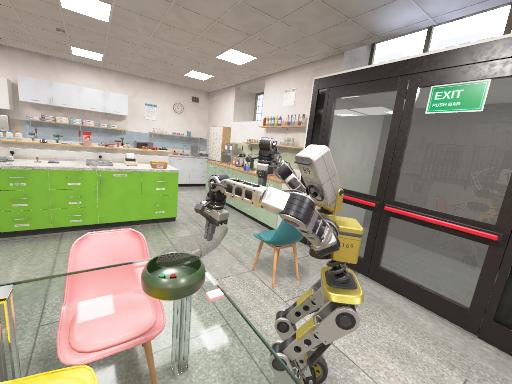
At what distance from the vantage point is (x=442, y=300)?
2.21 metres

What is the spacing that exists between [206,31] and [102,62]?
351.4 cm

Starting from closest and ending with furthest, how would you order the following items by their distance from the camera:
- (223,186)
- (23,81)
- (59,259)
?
(223,186) → (59,259) → (23,81)

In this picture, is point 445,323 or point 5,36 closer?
point 445,323

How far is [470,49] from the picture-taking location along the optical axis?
2.00 metres

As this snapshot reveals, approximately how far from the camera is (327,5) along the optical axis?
242.5 cm

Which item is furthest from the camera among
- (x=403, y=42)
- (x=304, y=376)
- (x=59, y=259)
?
(x=403, y=42)

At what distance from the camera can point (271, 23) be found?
2901mm

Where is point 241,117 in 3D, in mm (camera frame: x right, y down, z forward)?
(-392, -2016, 6378)

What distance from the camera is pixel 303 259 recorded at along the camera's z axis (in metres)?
3.12

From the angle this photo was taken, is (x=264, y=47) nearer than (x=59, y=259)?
No

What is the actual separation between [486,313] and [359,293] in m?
1.83

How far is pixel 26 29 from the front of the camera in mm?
3876

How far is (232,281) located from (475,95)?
9.108 ft

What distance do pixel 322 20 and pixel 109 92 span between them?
207.58 inches

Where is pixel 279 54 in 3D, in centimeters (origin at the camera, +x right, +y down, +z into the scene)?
(38.3, -223.9, 383.9)

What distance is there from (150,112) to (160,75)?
3.593 ft

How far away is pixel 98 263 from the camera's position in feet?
4.53

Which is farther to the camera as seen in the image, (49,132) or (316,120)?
(49,132)

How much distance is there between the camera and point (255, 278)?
255.9 cm

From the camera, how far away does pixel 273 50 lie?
3.70 metres

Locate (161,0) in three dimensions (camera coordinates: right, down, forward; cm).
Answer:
(-106.3, -215.4, 265.1)

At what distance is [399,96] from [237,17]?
208.2 centimetres
